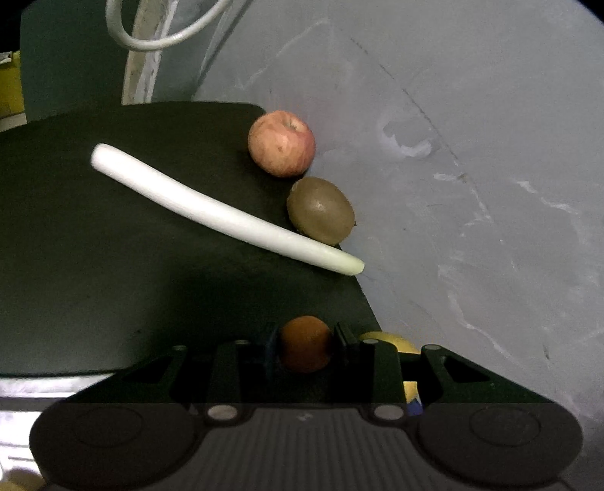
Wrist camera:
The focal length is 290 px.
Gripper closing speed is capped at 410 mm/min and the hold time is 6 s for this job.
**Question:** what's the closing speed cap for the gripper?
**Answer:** 410 mm/min

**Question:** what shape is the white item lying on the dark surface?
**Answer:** long, thin and slightly curved

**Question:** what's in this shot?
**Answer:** A wrist-camera view of a black gripper at a dark surface with several round fruit-like items and a long white stalk-like item, next to a grey marked surface.

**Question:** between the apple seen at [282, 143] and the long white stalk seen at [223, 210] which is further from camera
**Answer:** apple

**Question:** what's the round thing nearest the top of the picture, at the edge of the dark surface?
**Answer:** It's a reddish apple.

